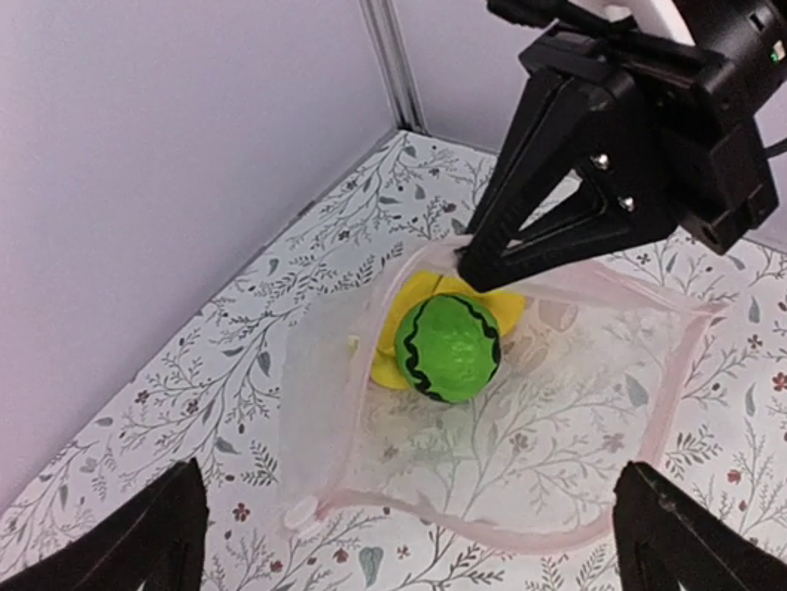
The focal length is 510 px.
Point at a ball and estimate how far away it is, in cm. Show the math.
Pixel: (448, 335)
Opposite edges: (448, 295), (448, 401)
Span in pixels = 401 - 295 = 106 px
True span: about 7.6 cm
Distance = focal length * true span / span in pixels = 510 * 7.6 / 106 = 36.6 cm
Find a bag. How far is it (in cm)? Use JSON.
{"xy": [514, 468], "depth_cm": 36.2}
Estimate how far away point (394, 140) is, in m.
0.706
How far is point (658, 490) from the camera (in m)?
0.076
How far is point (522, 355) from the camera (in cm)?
43.1
